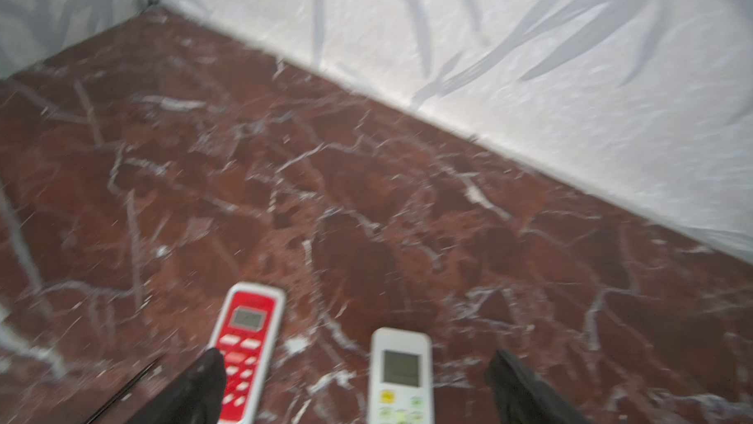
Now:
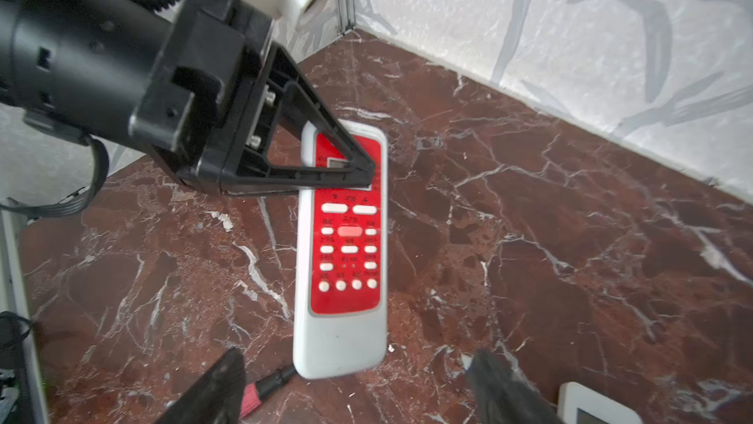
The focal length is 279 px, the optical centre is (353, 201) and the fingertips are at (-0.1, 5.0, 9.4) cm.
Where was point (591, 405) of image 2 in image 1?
[394, 343]
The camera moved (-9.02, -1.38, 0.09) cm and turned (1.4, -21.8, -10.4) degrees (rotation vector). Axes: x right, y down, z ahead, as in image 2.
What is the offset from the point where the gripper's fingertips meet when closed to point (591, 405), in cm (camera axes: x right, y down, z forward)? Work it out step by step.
Same point in image 1: (394, 343)
Lens distortion: small
Without the rotation = (394, 343) rotated by (-1.4, 21.8, 10.4) degrees = (483, 386)
Parallax in x = 483 − 591 = -108 px
Pixels from centre = 483 − 353 = 130 px
Depth = (focal length × move right − pixels from centre × move ahead) / parallax = (279 × (-9.02) − 130 × 0.09) / (-108) = (-2516.58 − 11.7) / (-108) = -2528.28 / (-108) = 23.4 cm
Right of the camera ≈ 20.1 cm
Down from the camera ≈ 16.0 cm
From the fingertips = (right, down, depth) − fingertips = (20.1, 16.0, 23.4) − (-0.1, 5.0, 9.4) = (20.2, 11.0, 14.0) cm
Between the fingers? no
